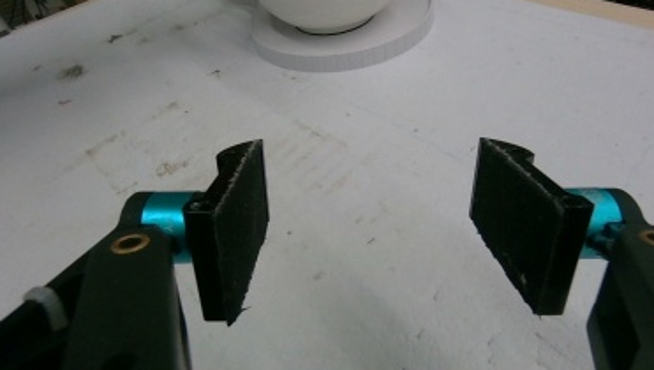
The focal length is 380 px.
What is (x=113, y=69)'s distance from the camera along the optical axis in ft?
1.214

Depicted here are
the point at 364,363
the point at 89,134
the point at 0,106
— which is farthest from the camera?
the point at 0,106

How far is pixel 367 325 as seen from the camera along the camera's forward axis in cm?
16.6

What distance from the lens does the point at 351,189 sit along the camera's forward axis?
220 millimetres

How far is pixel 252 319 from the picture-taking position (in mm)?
177

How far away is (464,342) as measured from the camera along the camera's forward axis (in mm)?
154

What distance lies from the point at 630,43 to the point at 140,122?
0.372 m

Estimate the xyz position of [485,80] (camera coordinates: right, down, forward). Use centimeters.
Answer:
(11.3, -7.4, 26.8)

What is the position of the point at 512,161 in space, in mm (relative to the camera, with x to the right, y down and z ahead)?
(44, -6, 90)

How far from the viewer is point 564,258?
7.4 cm

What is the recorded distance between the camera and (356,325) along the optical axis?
16.7 cm

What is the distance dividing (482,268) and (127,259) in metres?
0.153

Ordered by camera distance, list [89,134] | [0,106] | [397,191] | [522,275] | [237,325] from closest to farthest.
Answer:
[522,275]
[237,325]
[397,191]
[89,134]
[0,106]

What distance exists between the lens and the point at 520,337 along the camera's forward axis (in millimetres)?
151

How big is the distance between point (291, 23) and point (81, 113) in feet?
0.624

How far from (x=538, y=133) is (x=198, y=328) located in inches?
8.52

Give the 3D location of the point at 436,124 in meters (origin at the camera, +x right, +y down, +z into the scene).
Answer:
(0.071, -0.039, 0.246)

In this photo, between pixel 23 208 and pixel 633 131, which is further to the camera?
pixel 23 208

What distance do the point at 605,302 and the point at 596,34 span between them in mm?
293

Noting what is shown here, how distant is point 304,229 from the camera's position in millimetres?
206

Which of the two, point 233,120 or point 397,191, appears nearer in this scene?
point 397,191

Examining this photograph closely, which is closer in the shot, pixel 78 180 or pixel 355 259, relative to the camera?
pixel 355 259

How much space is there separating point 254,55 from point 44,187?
7.55 inches
